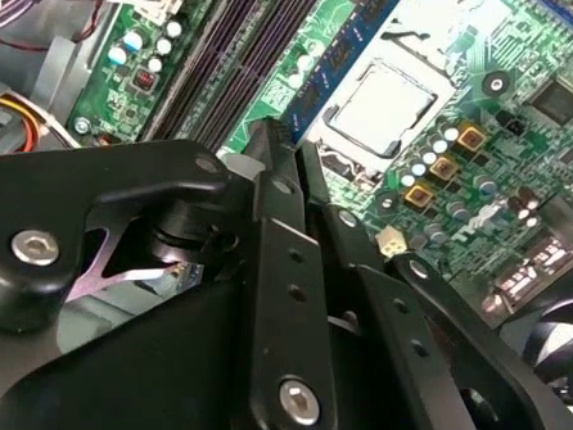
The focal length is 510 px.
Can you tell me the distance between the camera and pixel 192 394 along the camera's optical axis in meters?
0.068

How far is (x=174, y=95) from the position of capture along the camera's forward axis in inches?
8.35

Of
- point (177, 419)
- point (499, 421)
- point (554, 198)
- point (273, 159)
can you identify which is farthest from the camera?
point (554, 198)

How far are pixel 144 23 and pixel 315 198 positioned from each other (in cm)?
12.4

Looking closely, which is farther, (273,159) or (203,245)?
(273,159)

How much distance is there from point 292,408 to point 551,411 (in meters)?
0.059

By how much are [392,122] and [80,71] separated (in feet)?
0.479

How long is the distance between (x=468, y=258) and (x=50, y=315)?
251 millimetres

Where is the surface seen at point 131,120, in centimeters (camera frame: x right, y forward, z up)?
(-7.3, 23.3, 4.5)

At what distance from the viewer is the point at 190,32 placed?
0.209 m

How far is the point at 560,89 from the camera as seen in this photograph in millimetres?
228

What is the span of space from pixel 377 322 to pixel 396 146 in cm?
16.0

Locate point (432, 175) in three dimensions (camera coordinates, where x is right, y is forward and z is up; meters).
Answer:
(0.070, 0.253, 0.020)

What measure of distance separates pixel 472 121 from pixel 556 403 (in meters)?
0.161

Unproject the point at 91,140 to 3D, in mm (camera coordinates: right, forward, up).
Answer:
(-94, 238, 36)

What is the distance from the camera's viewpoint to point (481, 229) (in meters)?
0.275

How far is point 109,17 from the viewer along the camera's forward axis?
0.701 ft

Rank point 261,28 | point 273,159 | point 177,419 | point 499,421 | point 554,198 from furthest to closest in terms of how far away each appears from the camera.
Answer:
point 554,198, point 261,28, point 273,159, point 499,421, point 177,419

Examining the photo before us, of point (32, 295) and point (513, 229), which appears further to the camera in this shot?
point (513, 229)

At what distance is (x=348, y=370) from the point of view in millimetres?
87

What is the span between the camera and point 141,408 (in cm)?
6.3

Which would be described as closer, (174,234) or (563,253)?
(174,234)

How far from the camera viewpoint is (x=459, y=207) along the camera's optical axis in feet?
0.867
